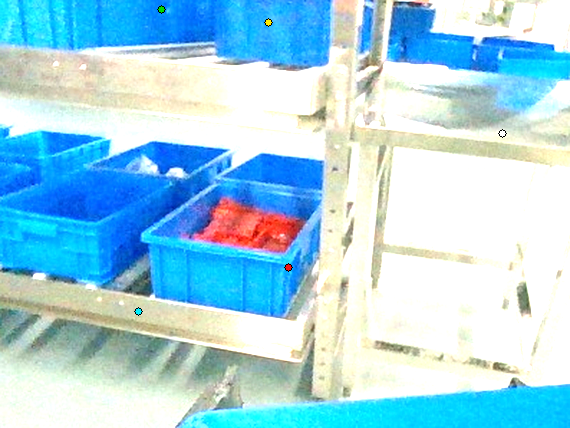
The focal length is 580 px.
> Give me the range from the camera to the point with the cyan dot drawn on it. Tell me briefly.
The point with the cyan dot drawn on it sits about 4.5 feet away.
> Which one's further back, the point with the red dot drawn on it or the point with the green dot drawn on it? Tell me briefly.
Looks like the point with the green dot drawn on it.
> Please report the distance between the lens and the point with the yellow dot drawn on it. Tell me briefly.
It's 5.0 feet away.
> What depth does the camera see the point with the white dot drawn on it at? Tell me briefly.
Estimated at 4.0 feet.
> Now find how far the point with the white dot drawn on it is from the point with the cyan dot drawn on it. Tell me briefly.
Roughly 3.0 feet.
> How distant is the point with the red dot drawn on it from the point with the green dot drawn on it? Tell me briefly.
Somewhere around 2.5 feet.
